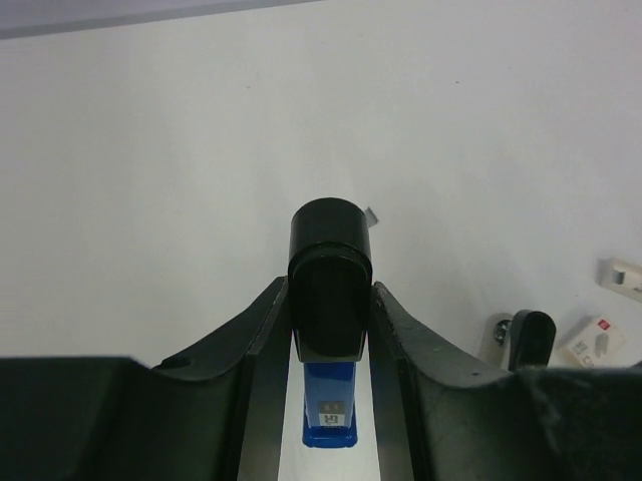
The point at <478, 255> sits 39.5 cm from the camera.
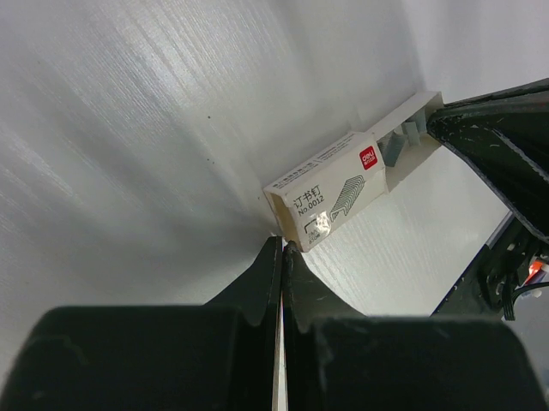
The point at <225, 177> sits 12.8 cm from the camera.
